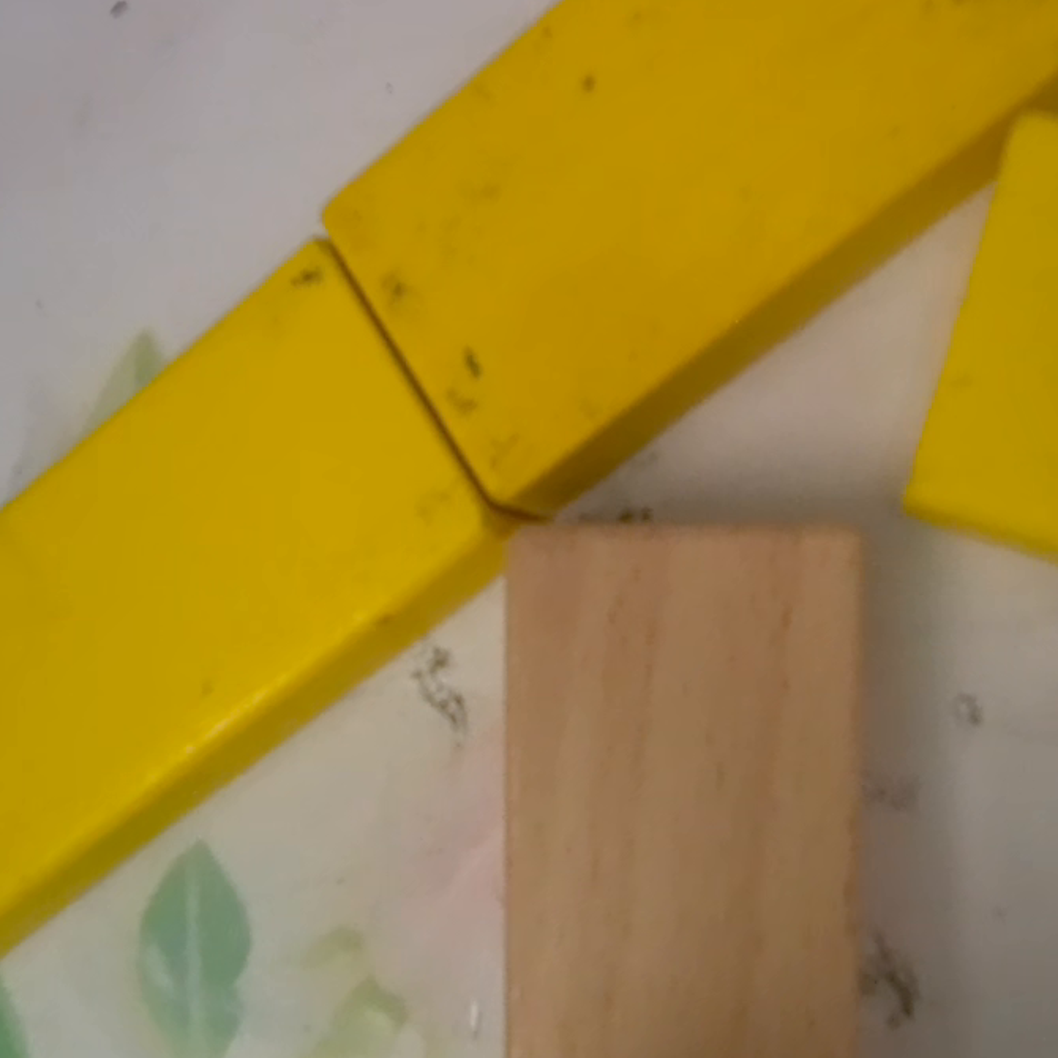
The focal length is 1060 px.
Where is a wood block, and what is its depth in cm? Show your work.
Position in the image: (678, 638)
Edge pixels: (509, 1028), (855, 1028)
Span in the image = 855 - 509 = 346 px
Physical span ≈ 2.7 cm
Depth = focal length × physical span / span in the image = 1060 × 2.7 / 346 = 8.3 cm
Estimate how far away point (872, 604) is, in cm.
9.8
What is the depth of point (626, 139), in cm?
9.3
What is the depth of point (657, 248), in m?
0.092
